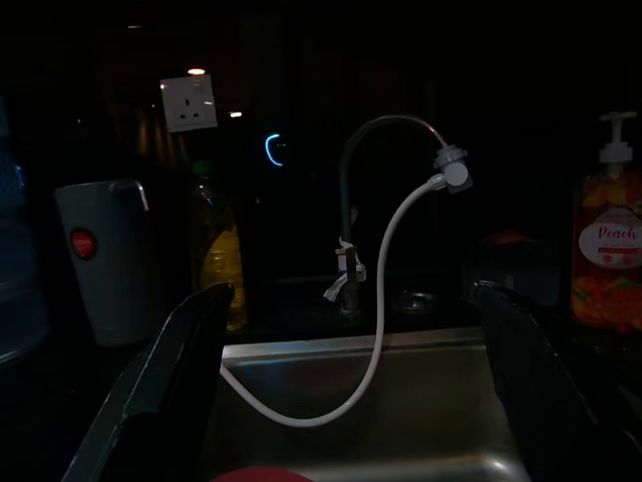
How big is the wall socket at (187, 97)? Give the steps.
Real size ≈ 7.8 cm
Endpoints: (185, 77), (192, 128)
Size in pixels = √((192 − 185)² + (128 − 77)²) = 51 px
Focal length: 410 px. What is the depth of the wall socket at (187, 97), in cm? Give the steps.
Distance = focal length × real size ÷ size in pixels = 410 × 7.8 ÷ 51 = 62.7 cm
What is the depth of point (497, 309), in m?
0.09
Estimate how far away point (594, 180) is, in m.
0.52
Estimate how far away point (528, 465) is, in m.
0.08
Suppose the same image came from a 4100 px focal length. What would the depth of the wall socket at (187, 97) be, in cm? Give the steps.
Distance = focal length × real size ÷ size in pixels = 4100 × 7.8 ÷ 51 = 627.1 cm
